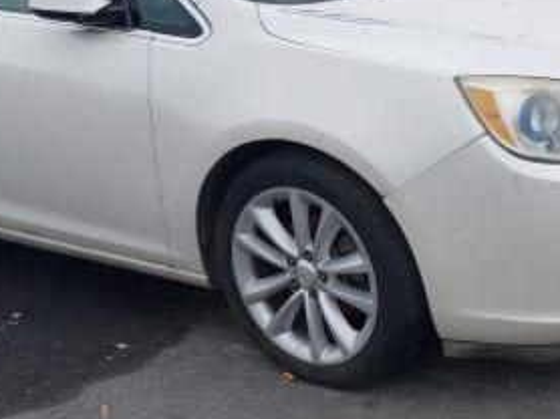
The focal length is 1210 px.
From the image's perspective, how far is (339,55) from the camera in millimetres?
3471

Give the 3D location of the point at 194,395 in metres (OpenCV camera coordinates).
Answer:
(-0.27, 0.58, 3.81)

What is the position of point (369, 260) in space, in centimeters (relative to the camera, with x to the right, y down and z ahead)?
(26, 15, 348)

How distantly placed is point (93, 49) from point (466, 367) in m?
1.61

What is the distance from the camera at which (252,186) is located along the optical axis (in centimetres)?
369

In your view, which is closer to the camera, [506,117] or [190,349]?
[506,117]

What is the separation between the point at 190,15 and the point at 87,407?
128 centimetres

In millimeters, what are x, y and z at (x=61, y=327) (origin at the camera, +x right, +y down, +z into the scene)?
(-800, 432, 4481)

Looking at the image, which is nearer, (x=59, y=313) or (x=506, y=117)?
(x=506, y=117)

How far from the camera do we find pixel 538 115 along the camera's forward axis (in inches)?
127

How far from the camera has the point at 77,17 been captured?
157 inches

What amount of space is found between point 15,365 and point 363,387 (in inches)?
49.9

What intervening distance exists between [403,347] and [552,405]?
18.2 inches

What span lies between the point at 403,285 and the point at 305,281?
0.38 metres

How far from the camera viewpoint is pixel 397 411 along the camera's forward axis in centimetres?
355

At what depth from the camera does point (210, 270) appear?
398 cm

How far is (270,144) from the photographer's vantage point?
3637 millimetres

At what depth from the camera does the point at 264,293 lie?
150 inches

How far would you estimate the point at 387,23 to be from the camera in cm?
358

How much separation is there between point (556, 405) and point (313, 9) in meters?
1.40
